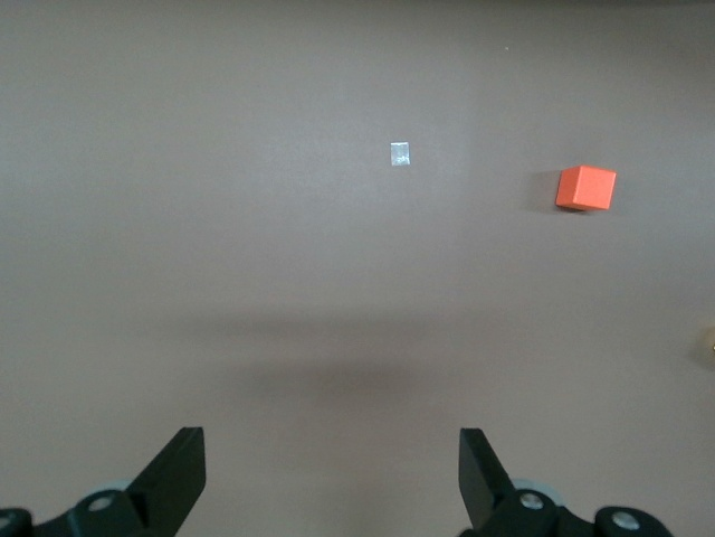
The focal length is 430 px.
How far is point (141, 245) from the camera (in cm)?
57.4
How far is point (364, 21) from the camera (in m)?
0.554
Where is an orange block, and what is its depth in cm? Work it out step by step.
Location: (584, 185)
Endpoints: (582, 210), (590, 167)
Apparent size = √((590 - 582)² + (210 - 167)²) = 44 px
Physical size ≈ 5.4 cm
Depth = focal length × physical size / apparent size = 430 × 5.4 / 44 = 52.8 cm
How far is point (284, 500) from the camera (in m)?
0.627
